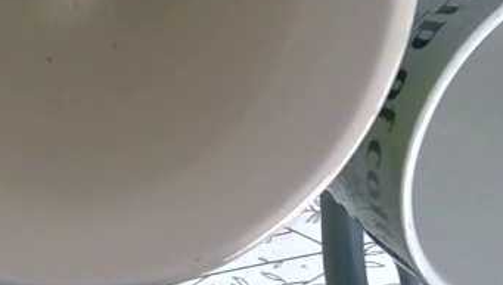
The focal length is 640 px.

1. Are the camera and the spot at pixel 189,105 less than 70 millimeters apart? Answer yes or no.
No
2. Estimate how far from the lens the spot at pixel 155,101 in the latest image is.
108 millimeters
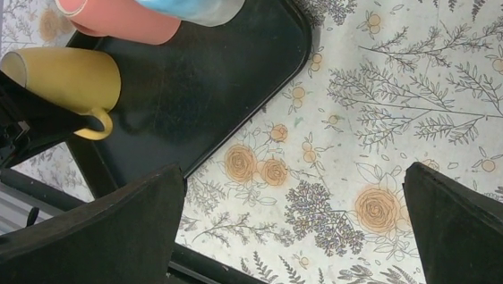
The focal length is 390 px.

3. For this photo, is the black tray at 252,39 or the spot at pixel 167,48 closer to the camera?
The black tray at 252,39
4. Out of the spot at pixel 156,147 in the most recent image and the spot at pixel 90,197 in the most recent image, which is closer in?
The spot at pixel 156,147 in the most recent image
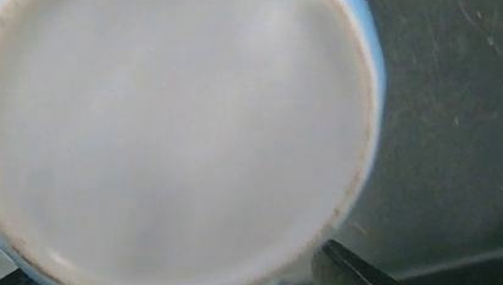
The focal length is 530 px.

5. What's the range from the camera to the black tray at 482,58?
204 millimeters
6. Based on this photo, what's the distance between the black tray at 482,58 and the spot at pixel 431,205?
62 millimeters
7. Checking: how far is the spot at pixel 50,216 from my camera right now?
87 millimeters
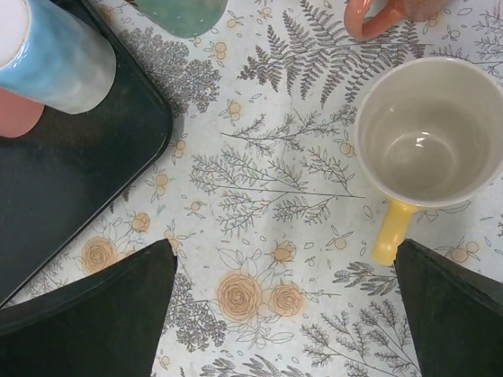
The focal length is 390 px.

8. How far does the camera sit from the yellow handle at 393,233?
206 millimeters
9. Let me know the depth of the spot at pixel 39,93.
355 millimeters
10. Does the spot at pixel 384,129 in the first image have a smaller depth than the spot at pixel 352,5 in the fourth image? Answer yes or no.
Yes
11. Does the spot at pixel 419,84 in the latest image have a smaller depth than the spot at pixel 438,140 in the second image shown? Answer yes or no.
Yes
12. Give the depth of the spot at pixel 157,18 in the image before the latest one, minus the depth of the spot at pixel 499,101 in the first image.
-81 millimeters
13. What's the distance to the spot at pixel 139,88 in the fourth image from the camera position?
386 millimeters
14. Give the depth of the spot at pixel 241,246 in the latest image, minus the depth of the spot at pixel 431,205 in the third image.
110 millimeters
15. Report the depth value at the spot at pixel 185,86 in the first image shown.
108 millimeters
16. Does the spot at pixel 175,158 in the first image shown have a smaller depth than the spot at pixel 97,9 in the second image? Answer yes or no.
Yes
